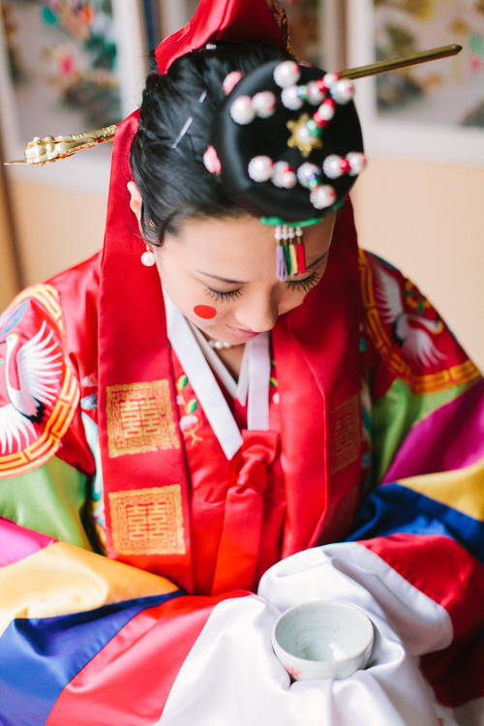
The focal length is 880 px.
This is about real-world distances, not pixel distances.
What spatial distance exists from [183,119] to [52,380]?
0.41 m

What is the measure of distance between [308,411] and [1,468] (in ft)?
1.36

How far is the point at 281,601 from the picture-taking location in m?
1.12

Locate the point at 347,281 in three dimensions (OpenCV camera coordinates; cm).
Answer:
(15, -12, 124)

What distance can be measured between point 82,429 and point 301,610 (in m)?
0.39

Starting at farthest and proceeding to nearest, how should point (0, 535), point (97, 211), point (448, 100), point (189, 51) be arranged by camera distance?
point (97, 211) → point (448, 100) → point (0, 535) → point (189, 51)

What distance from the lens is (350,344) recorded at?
1.24m

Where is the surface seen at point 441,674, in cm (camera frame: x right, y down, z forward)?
(29, 45, 126)

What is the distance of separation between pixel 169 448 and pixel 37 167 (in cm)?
242

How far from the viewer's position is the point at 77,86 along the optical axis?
3.04 meters

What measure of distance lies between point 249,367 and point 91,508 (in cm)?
30

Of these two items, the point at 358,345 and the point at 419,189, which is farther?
the point at 419,189

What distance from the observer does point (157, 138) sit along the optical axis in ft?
3.19

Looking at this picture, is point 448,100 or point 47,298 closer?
point 47,298

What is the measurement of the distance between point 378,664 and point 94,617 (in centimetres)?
37

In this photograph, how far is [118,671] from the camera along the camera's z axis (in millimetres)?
1054

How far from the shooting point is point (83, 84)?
3.01 m

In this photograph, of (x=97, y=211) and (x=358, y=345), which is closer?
(x=358, y=345)

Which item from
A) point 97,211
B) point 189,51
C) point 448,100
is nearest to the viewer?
point 189,51

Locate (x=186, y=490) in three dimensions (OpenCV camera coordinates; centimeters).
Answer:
(-7, 17, 118)

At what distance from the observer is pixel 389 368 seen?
132 centimetres

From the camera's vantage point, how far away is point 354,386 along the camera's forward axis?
1252mm

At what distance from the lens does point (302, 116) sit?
851mm
